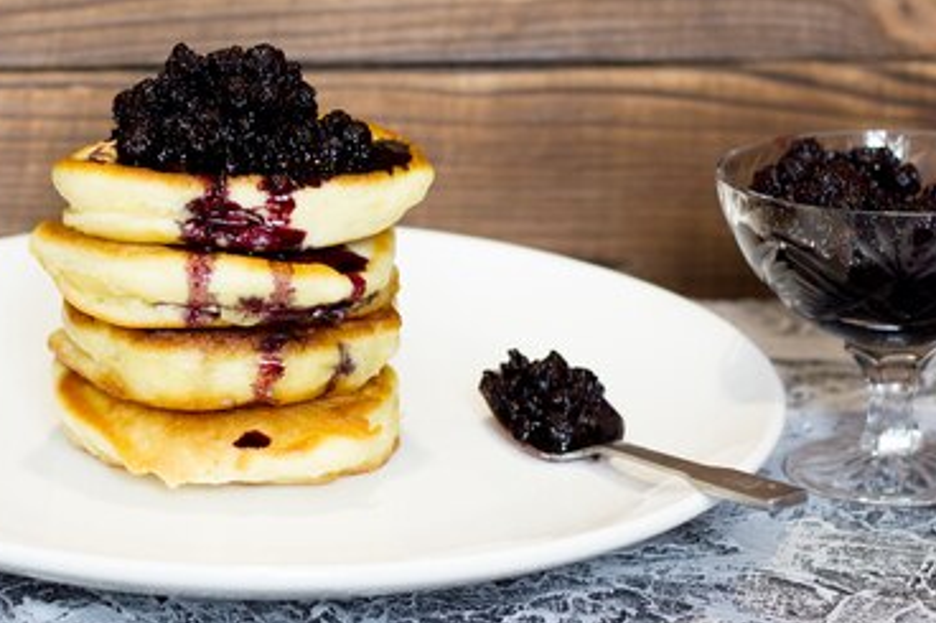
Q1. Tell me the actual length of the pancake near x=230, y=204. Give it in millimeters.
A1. 90

